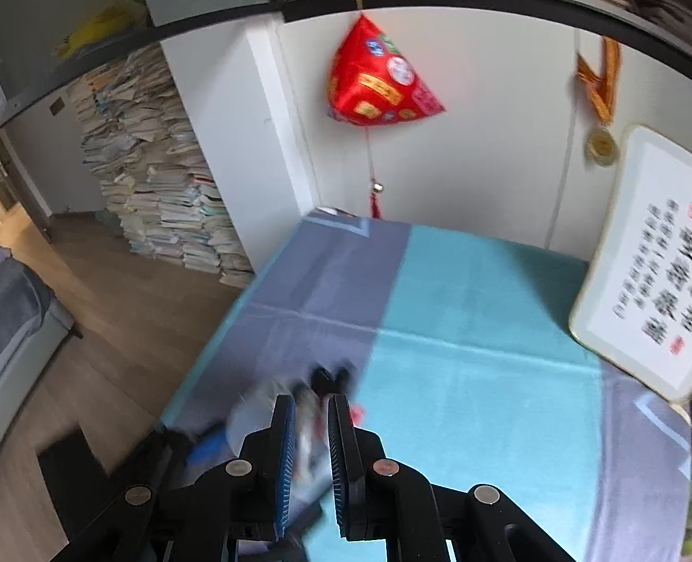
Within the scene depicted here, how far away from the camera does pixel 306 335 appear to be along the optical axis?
0.35 meters

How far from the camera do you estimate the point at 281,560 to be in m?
0.13

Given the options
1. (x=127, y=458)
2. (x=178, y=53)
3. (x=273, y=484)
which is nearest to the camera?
(x=273, y=484)

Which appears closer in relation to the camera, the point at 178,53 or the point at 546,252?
the point at 546,252

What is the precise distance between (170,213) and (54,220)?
105.49 inches

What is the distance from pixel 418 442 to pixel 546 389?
139 mm

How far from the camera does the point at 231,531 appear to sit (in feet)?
0.17

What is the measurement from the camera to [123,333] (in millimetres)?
1097

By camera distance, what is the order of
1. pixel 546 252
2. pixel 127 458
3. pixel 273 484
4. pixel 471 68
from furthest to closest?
pixel 471 68
pixel 546 252
pixel 127 458
pixel 273 484

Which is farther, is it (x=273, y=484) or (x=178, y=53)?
(x=178, y=53)

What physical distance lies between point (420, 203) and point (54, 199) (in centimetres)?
348.9

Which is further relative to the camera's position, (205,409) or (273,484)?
(205,409)

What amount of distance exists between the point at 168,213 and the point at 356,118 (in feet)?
3.15

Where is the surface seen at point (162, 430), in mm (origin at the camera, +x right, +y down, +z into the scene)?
(-126, 101, 184)

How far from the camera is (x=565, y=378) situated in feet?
0.88

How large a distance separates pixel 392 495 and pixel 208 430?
16.9cm

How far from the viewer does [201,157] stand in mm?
827

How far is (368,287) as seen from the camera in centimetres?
38.9

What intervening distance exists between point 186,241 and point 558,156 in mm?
1247

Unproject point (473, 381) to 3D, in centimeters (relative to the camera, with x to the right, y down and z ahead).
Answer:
(12.3, 9.2, 28.7)

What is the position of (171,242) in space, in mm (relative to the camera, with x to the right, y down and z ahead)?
(-734, -180, 1257)

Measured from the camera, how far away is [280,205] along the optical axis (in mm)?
752

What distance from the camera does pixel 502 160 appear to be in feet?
1.72
